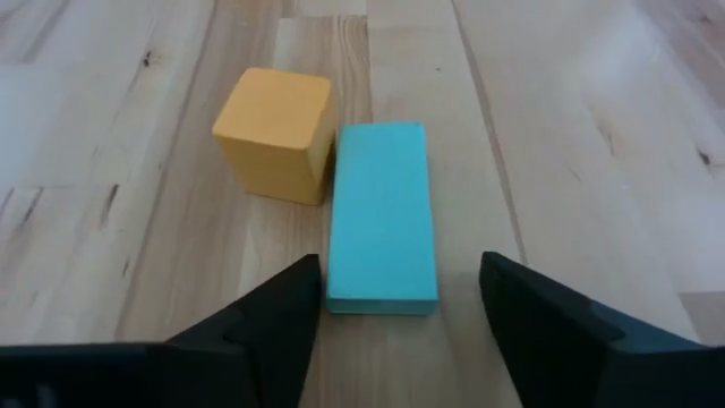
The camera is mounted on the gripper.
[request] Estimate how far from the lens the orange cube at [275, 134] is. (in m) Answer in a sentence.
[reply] By my estimate, the orange cube at [275, 134] is 0.102 m from the camera.
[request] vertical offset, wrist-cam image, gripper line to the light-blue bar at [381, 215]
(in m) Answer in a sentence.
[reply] In the tool frame, the up-or-down offset from the tool line to the light-blue bar at [381, 215] is 0.017 m up.
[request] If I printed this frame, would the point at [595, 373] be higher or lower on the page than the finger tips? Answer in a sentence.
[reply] In the frame, the point at [595, 373] appears lower than the finger tips.
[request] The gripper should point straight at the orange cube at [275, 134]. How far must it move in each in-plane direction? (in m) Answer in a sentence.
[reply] For the TCP to aim directly at the orange cube at [275, 134], the required in-plane correction is 0.035 m left and 0.040 m up.
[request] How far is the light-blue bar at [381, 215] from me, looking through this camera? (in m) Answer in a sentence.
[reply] The distance between the lens and the light-blue bar at [381, 215] is 0.105 m.
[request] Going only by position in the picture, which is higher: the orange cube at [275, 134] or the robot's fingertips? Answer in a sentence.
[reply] In the picture, the orange cube at [275, 134] appears higher than the robot's fingertips.
